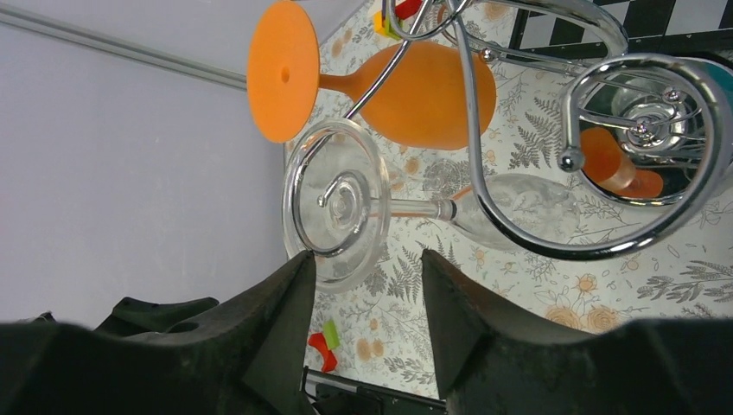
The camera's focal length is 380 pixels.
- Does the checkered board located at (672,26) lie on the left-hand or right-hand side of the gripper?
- Right
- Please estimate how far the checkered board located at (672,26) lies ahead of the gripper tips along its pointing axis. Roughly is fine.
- 0.25 meters
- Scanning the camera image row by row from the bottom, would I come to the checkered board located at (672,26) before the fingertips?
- No
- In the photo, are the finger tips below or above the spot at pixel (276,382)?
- Above
